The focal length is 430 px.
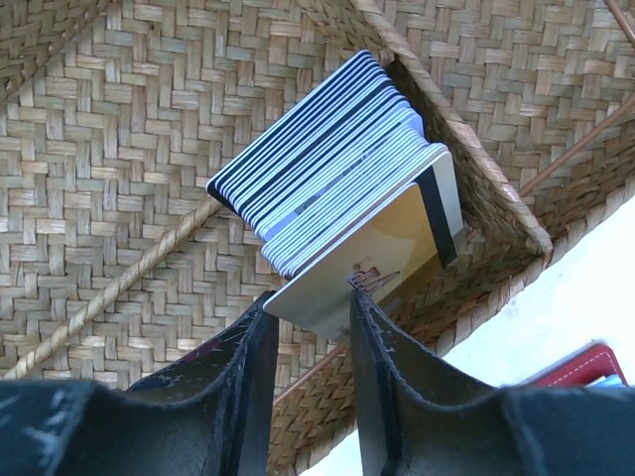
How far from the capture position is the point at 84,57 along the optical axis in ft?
0.555

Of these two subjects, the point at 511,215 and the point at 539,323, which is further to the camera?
the point at 539,323

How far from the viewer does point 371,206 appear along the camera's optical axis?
113 mm

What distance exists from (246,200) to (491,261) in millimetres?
97

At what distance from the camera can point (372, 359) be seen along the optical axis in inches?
3.47

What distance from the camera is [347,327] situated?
0.164 m

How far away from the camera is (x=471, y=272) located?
0.549 feet

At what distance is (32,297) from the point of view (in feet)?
0.604

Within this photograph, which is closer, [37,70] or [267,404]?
[267,404]

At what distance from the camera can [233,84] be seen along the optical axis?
17.5 centimetres

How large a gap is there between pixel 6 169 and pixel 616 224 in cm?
26.7

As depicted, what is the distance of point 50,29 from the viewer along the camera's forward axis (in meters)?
0.153

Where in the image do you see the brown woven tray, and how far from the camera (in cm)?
[54, 149], 17.5 cm

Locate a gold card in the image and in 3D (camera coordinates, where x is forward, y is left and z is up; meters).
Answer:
(371,258), at (0.133, -0.017, -0.006)

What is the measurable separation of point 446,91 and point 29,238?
0.186m

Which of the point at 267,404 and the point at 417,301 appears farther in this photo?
the point at 417,301

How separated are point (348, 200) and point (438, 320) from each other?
6.5 cm

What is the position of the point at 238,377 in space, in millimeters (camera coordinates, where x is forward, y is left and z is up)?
(78, 14, -25)

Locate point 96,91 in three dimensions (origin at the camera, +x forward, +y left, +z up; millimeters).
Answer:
(172, 88, 58)
